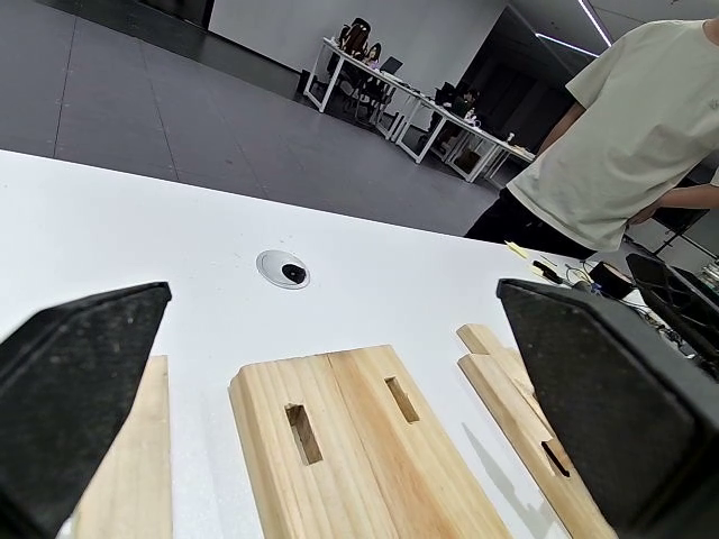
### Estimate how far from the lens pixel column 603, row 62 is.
95.4 cm.

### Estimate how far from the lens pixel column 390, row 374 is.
28.2 cm.

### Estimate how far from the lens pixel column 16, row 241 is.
24.0 cm.

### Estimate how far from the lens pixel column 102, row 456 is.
7.0 cm.

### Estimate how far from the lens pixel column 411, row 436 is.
24.2 cm.

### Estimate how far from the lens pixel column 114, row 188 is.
33.2 cm.

